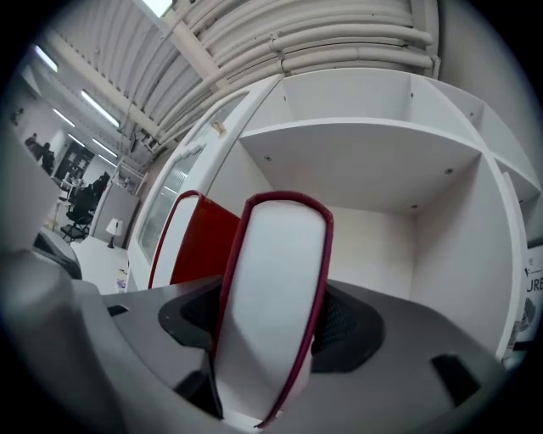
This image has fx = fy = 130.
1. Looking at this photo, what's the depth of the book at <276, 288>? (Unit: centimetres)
Approx. 6.2 centimetres.
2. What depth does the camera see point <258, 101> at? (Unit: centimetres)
Approx. 22.2 centimetres.
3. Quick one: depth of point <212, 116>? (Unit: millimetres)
Approx. 345 millimetres.
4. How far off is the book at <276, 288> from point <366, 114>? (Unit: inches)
Approx. 20.7 inches.
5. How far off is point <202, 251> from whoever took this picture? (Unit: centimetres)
Approx. 11.2 centimetres.
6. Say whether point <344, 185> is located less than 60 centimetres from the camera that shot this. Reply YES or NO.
YES.
